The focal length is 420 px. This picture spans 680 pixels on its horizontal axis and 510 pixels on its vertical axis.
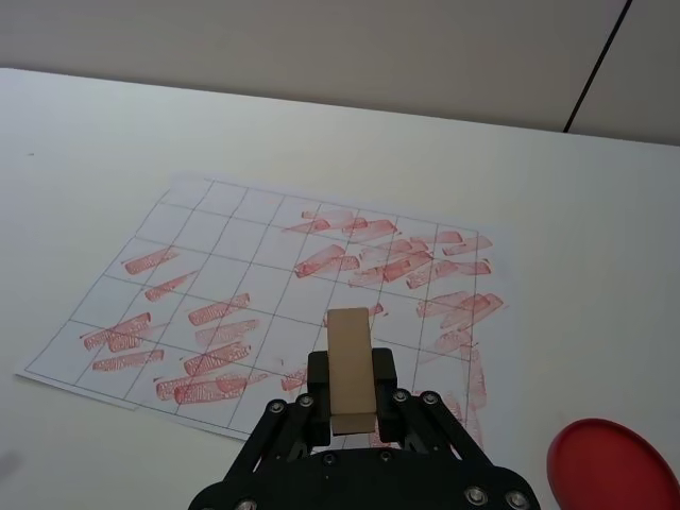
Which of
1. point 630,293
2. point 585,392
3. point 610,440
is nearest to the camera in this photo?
point 610,440

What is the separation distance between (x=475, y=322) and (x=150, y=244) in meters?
0.247

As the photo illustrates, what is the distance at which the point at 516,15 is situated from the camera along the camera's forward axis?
1.187 feet

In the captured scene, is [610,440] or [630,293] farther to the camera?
[630,293]

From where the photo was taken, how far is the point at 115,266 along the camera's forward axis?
308 mm

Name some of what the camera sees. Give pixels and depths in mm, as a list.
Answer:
- stamp (350, 345): 158 mm
- paper (228, 271): 306 mm
- white tabletop (95, 138): 402 mm

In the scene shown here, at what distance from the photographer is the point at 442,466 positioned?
0.373 feet

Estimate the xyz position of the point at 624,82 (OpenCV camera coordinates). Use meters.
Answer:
(0.267, -0.162, 0.387)

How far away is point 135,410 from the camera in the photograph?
9.52 inches

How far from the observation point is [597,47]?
369 millimetres

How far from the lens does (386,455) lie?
118 millimetres

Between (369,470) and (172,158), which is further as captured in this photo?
(172,158)

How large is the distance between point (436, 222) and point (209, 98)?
28.5cm

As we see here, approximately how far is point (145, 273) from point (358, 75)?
0.931 ft

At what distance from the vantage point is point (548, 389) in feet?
0.837

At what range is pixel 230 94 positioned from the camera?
460 millimetres

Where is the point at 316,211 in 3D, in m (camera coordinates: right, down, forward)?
(-0.018, -0.036, 0.346)

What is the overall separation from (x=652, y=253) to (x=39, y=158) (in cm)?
53.3
